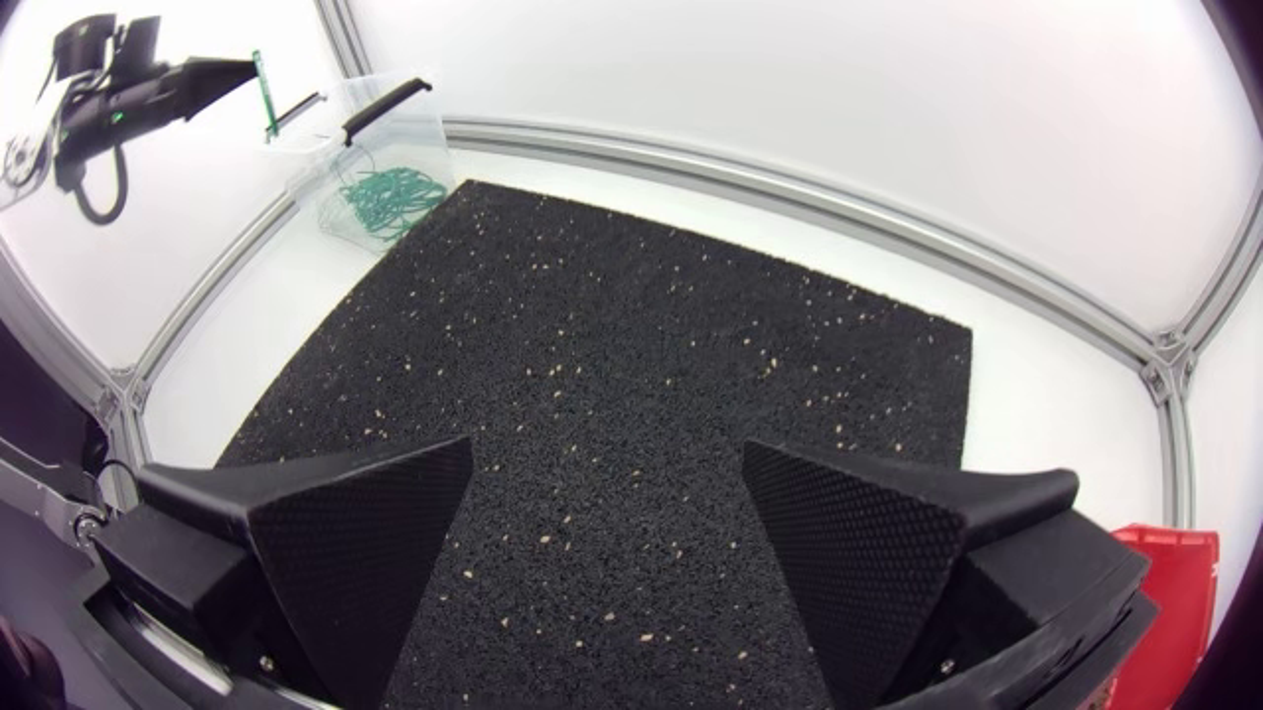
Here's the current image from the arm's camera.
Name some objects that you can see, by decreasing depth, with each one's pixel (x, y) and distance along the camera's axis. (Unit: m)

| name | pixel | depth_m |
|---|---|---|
| green string | [387, 204] | 0.481 |
| clear plastic bin | [370, 170] | 0.434 |
| black speckled rubber mat | [608, 375] | 0.340 |

